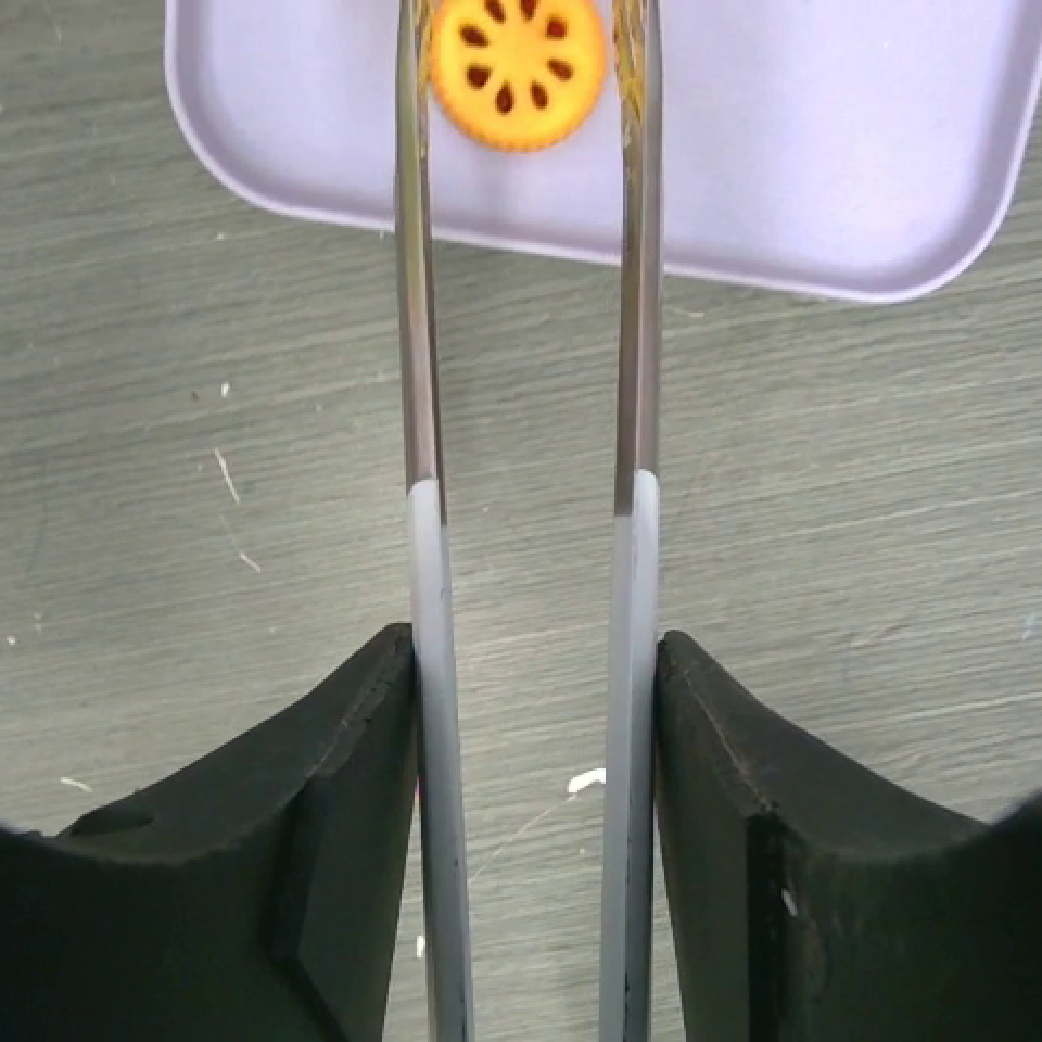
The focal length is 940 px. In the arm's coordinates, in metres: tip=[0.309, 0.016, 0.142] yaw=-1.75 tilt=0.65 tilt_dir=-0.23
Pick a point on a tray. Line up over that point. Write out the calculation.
Tray: at (847, 103)
Where the gripper would land: (521, 494)
Offset right in the picture ≈ 0.087 m
Offset up in the picture ≈ 0.107 m
Picture right, in the arm's axes = (cos(yaw), sin(yaw)) = (cos(-1.75), sin(-1.75)) = (-0.178, -0.984)
Picture up, in the arm's axes = (-sin(yaw), cos(yaw)) = (0.984, -0.178)
Move = offset right × picture right + offset up × picture up = 0.087 × (-0.178, -0.984) + 0.107 × (0.984, -0.178) = (0.090, -0.105) m
Goal = tip + move = (0.309, 0.016) + (0.090, -0.105) = (0.399, -0.089) m
Length of the move = √(0.090² + (-0.105)²) = 0.138 m
Lined up already (within 0.02 m)? 0.138 ≥ 0.02, so no
